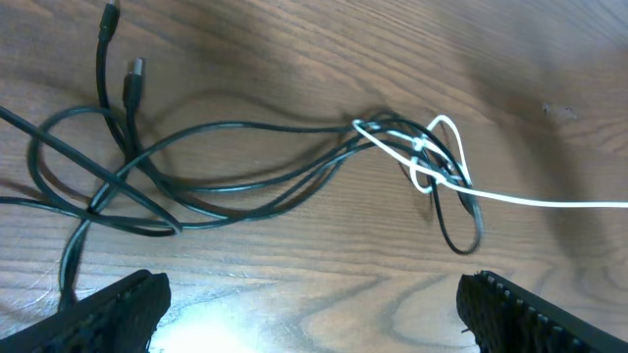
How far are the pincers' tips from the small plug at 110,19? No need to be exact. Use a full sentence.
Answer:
Right now, the small plug at 110,19 is 10 inches from the gripper tips.
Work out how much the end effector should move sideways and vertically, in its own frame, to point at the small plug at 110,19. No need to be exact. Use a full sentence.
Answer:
The alignment correction needed for the small plug at 110,19 in the tool frame is 6 inches left and 3 inches up.
